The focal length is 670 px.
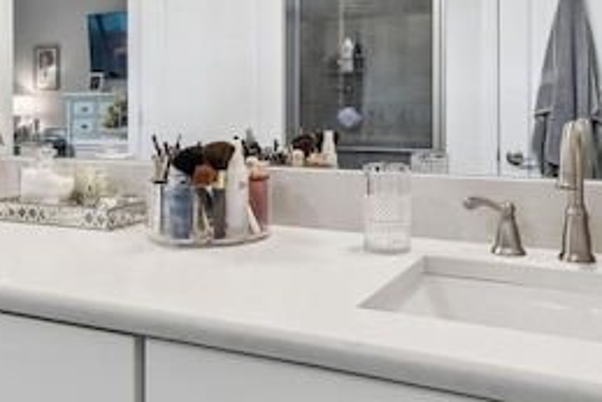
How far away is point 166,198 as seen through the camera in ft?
3.76

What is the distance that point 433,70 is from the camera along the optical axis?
1.18m

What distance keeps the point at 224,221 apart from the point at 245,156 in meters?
0.18

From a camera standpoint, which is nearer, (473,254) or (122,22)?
(473,254)

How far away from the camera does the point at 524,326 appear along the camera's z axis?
0.99m

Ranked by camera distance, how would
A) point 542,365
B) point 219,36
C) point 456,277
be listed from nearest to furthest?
point 542,365 < point 456,277 < point 219,36

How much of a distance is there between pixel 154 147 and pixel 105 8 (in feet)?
1.21

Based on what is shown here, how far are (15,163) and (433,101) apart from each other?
3.41 ft

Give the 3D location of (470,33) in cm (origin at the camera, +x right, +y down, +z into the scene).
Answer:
(30, -30, 115)

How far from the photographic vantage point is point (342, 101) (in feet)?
4.17

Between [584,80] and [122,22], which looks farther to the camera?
[122,22]

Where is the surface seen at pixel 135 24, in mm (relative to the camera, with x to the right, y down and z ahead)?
(-368, -398, 1465)

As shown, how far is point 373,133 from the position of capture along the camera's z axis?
125 cm

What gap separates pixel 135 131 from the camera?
1.49 meters

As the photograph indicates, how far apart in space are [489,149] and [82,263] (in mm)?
687

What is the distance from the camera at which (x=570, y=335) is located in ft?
3.16

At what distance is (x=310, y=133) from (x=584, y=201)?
0.51 meters

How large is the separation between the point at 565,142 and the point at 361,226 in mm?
397

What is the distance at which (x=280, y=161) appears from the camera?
1329mm

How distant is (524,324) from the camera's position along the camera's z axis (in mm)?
992

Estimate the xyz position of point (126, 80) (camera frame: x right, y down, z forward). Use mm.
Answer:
(-391, -276, 1489)

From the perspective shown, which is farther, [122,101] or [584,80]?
[122,101]

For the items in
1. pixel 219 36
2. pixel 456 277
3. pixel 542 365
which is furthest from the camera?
pixel 219 36
